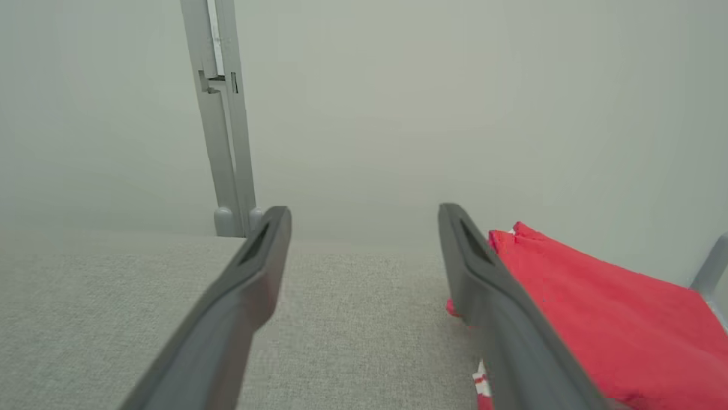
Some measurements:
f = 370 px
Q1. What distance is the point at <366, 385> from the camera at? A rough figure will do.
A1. 27 cm

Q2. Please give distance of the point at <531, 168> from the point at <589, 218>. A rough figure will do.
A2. 17 cm

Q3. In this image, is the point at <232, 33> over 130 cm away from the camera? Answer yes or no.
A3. no

